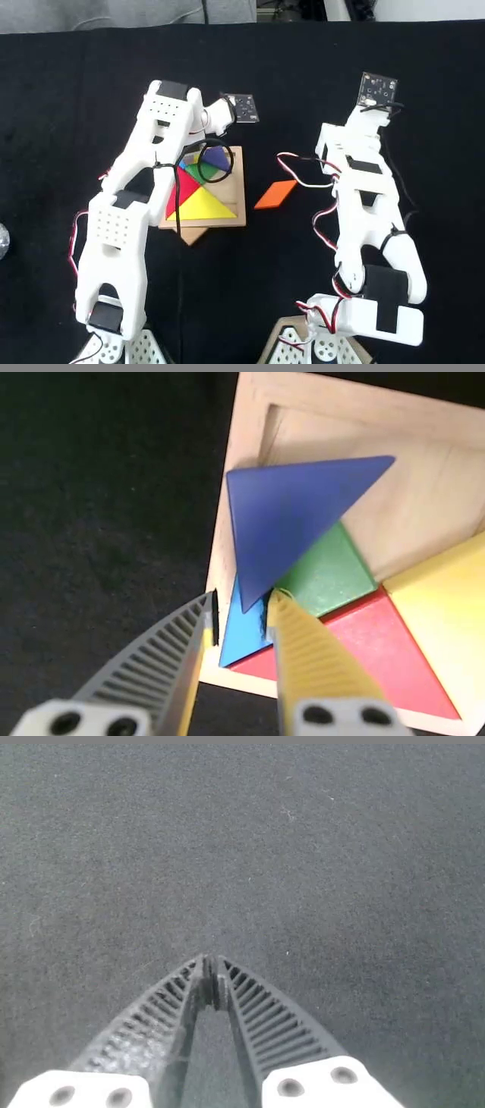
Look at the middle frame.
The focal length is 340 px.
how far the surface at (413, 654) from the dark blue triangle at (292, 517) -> 72 mm
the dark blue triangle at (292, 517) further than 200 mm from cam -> nope
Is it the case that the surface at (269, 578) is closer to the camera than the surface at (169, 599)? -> yep
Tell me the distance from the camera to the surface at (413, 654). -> 129 mm
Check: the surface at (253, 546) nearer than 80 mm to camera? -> nope
